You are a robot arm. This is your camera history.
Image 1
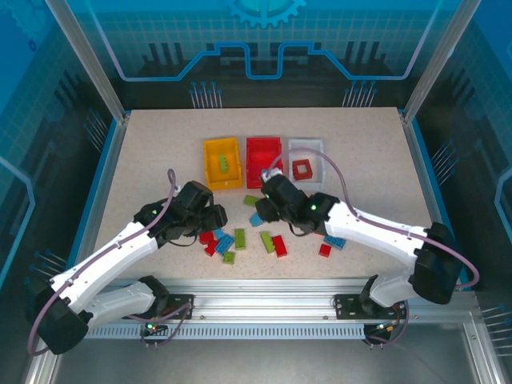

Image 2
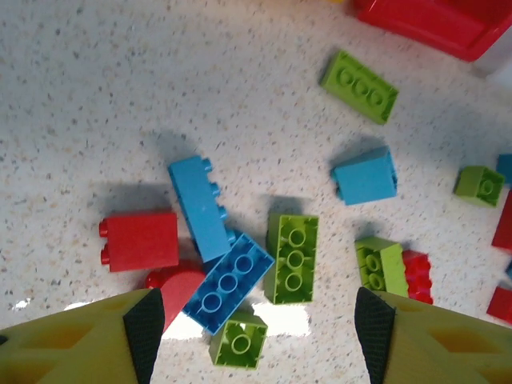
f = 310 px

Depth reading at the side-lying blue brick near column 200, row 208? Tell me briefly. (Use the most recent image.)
The camera is 18.8cm from the side-lying blue brick near column 200, row 208.
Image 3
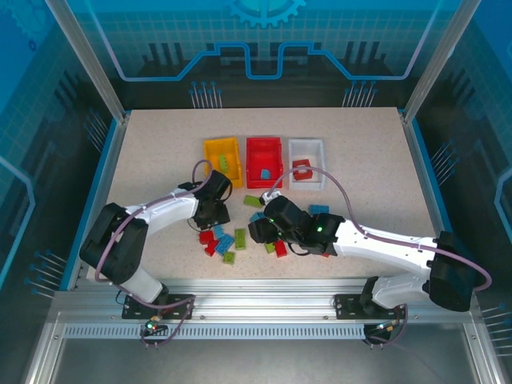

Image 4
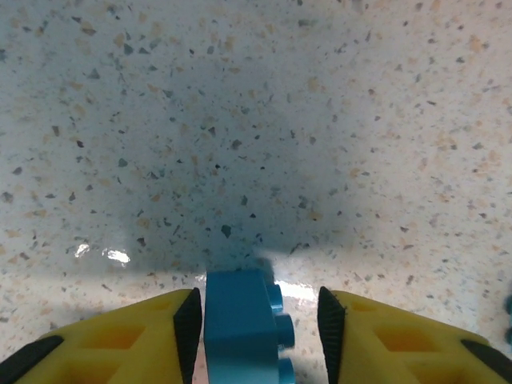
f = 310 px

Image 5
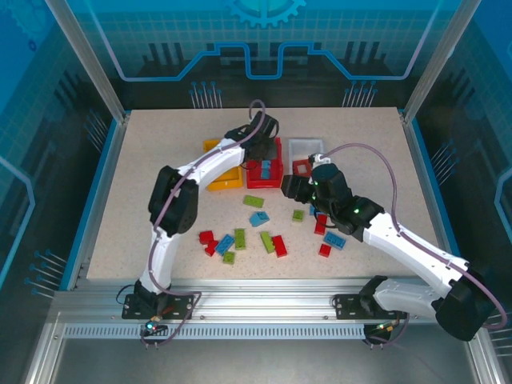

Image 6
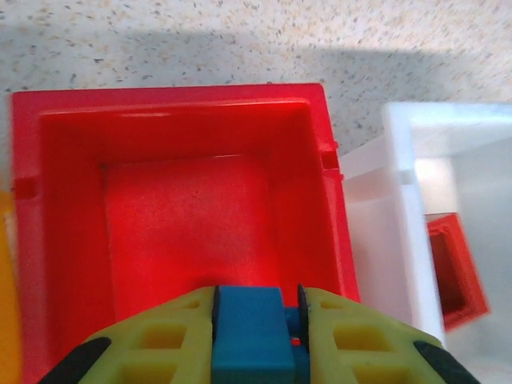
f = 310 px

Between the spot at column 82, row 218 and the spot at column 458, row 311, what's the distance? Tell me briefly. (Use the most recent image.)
21.4cm
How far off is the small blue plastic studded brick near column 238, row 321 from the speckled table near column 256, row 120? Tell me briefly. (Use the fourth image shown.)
They're about 5.8cm apart.
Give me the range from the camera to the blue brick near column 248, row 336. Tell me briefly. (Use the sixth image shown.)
Maybe 6.3cm.
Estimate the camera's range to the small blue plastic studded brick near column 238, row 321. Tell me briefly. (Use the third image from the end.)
Somewhere near 8.4cm.
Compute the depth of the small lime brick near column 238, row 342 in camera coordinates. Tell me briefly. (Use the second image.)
21.6cm, roughly.
